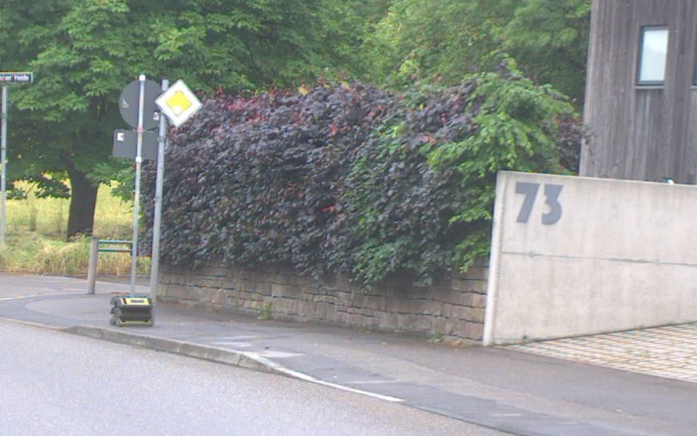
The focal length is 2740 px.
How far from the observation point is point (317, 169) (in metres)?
33.5

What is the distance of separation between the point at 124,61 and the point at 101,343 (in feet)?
74.7

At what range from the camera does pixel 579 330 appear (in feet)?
95.4

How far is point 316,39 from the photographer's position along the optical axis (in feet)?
188

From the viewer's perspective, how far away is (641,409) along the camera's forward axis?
22.7m

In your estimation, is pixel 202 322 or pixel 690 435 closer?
pixel 690 435

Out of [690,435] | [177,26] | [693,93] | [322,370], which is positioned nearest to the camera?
[690,435]

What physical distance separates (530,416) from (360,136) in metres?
12.0

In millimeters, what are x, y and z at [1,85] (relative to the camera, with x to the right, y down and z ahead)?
(-7022, -2669, 55409)

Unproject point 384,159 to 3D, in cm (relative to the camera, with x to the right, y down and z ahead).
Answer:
(41, -67, 3149)

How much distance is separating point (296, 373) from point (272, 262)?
29.3 feet

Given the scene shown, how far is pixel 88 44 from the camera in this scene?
2221 inches

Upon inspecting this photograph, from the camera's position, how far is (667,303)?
29.5 m

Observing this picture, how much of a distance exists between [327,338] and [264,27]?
25.7m

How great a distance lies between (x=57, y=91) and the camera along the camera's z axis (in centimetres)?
5427

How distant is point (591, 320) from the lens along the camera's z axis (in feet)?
95.5

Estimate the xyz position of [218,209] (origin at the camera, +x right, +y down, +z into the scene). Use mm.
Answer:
(-1798, -120, 37849)

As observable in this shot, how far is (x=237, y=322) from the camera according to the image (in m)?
34.3

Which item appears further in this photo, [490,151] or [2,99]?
[2,99]

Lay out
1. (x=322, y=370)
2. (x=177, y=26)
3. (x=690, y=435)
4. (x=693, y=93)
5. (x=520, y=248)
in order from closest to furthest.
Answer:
(x=690, y=435) → (x=322, y=370) → (x=520, y=248) → (x=693, y=93) → (x=177, y=26)

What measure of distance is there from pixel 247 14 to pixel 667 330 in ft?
92.8

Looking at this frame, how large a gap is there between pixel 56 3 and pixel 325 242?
23.1 metres

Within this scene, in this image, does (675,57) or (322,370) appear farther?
(675,57)
